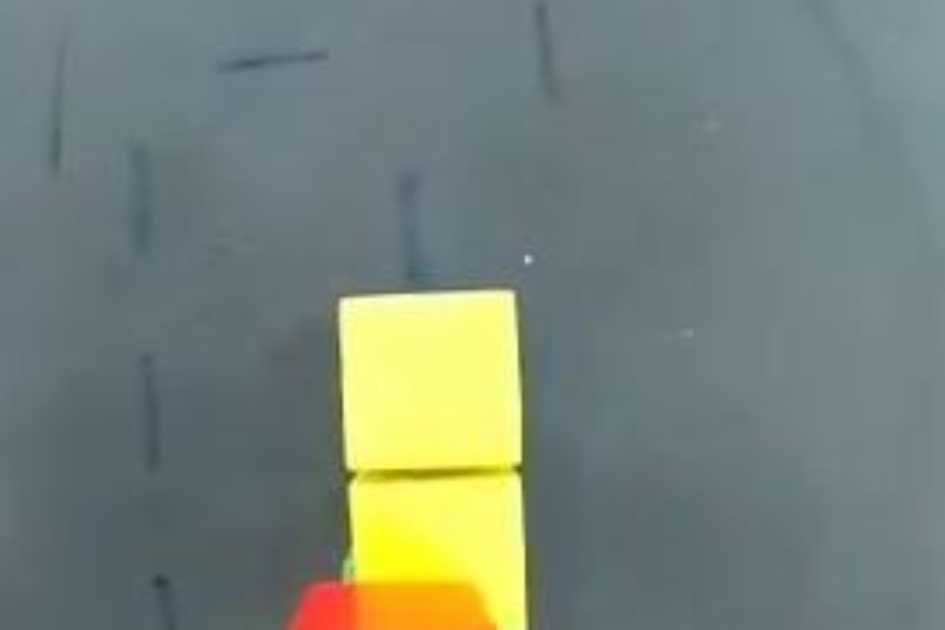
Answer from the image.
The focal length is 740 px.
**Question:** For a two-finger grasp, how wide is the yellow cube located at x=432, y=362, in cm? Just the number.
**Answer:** 3.0

